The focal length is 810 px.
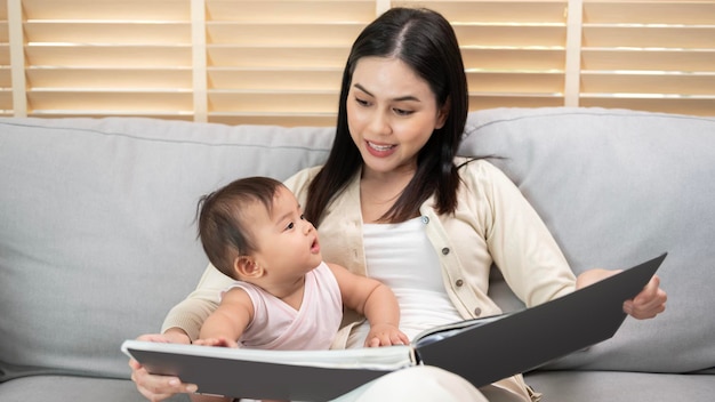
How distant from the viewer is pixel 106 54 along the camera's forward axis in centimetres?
218

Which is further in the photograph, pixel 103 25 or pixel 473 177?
pixel 103 25

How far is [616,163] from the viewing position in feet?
5.93

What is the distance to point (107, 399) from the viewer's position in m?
1.65

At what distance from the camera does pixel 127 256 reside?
5.90 feet

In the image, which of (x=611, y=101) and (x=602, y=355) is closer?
(x=602, y=355)

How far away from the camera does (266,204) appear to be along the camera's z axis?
4.81 ft

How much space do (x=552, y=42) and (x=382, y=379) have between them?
4.38 feet

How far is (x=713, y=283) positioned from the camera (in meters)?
1.75

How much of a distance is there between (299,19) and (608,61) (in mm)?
825

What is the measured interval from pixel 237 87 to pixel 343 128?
488 millimetres

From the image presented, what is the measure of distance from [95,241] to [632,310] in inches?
45.0

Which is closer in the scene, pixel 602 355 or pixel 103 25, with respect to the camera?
pixel 602 355

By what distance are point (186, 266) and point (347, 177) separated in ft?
1.35

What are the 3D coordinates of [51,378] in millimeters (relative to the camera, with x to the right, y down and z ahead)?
(-661, 384, 1756)

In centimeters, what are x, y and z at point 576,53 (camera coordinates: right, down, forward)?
(57, -39, 212)

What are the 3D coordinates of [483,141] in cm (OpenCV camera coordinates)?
(29, -14, 189)

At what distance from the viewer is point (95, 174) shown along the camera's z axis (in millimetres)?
1850

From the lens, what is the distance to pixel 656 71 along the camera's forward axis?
7.13 ft

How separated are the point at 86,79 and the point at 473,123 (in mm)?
1055

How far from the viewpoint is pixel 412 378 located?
3.48 feet
